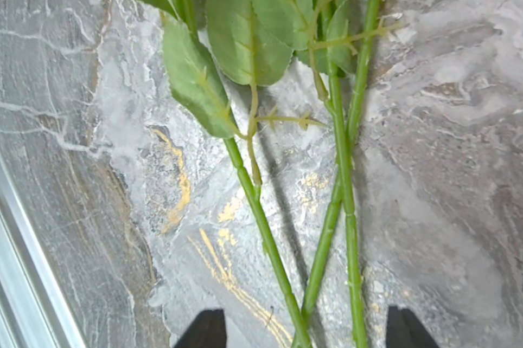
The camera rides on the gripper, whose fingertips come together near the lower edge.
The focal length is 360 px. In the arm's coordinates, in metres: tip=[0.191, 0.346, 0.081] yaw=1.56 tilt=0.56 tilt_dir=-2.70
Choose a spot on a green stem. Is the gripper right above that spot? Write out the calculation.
Green stem: pixel (320, 262)
Spot straight below the gripper: (350, 254)
Gap right in the picture: about -0.014 m
Gap up in the picture: about -0.006 m
Picture right, in the arm's axes = (cos(yaw), sin(yaw)) = (cos(1.56), sin(1.56)) = (0.011, 1.000)
Picture up, in the arm's axes = (-sin(yaw), cos(yaw)) = (-1.000, 0.011)
Move = gap right * picture right + gap up * picture up = -0.014 * (0.011, 1.000) + (-0.006) * (-1.000, 0.011) = (0.006, -0.014) m
Goal = tip + move = (0.191, 0.346) + (0.006, -0.014) = (0.197, 0.332) m
Length of the move = sqrt(0.006^2 + (-0.014)^2) = 0.015 m
Lined up (within 0.02 m)? 0.015 < 0.02, so yes
